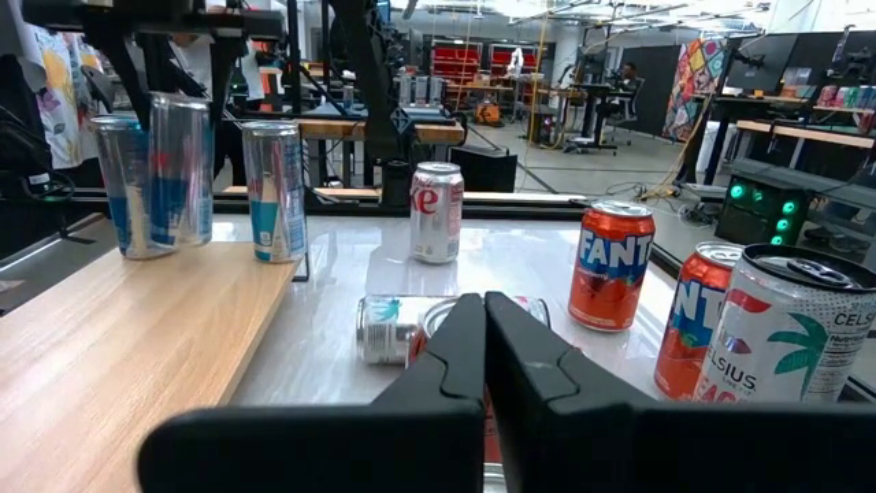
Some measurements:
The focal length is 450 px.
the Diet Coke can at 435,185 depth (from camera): 53.8 cm
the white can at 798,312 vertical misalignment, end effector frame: down 4.2 cm
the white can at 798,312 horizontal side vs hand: right
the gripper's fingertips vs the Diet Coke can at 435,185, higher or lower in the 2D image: lower
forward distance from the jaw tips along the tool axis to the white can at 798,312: 7.9 cm
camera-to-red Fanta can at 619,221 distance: 41.0 cm
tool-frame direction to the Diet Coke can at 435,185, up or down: down
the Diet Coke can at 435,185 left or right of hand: left
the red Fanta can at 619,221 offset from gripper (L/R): right 15.6 cm
